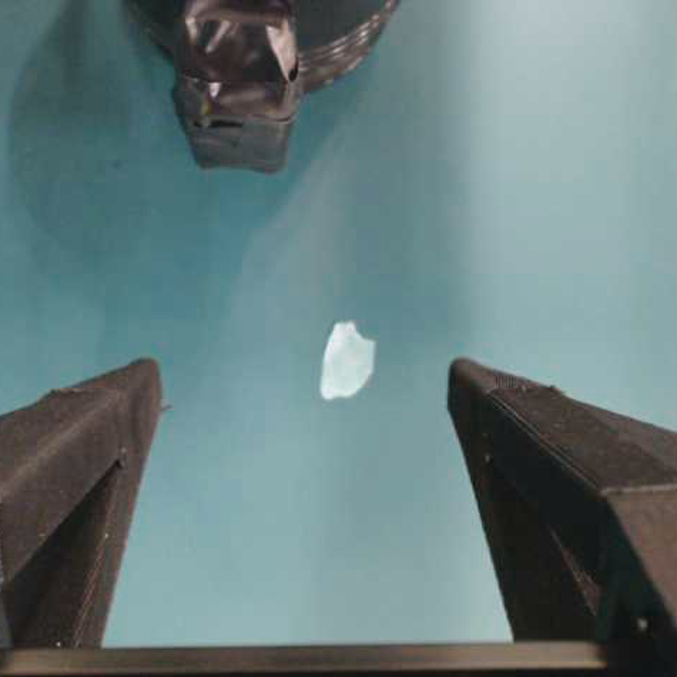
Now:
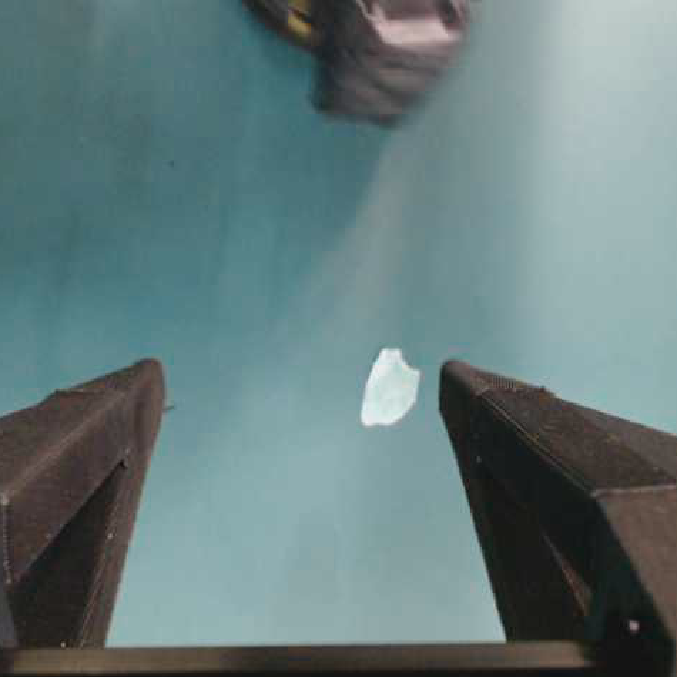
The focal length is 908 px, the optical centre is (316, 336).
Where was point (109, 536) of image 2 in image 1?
on the gripper
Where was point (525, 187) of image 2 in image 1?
[459, 157]
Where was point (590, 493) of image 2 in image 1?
on the gripper
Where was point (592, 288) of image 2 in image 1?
[531, 247]
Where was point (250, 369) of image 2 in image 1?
[213, 355]
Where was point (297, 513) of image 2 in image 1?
[269, 486]
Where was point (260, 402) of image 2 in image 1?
[225, 385]
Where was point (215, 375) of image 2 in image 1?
[181, 364]
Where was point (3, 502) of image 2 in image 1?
on the gripper
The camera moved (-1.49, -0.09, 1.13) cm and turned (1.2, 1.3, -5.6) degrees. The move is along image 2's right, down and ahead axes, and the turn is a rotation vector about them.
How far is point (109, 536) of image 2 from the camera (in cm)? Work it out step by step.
Same point in image 1: it moves with the camera, so can't triangulate
Depth by eye ≈ 13.5 cm
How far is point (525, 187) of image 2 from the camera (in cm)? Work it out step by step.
Same point in image 1: (459, 157)
Lens distortion: small
With the camera's turn undone = (459, 157) rotated by (-1.2, -1.3, 5.6) degrees = (453, 191)
Parallax in x = 453 - 525 = -72 px
Pixels from centre = 453 - 316 = 137 px
Depth = (focal length * move right - pixels from centre * move ahead) / parallax = (908 * (-1.49) - 137 * 1.13) / (-72) = (-1352.92 - 154.81) / (-72) = -1507.73 / (-72) = 20.9 cm
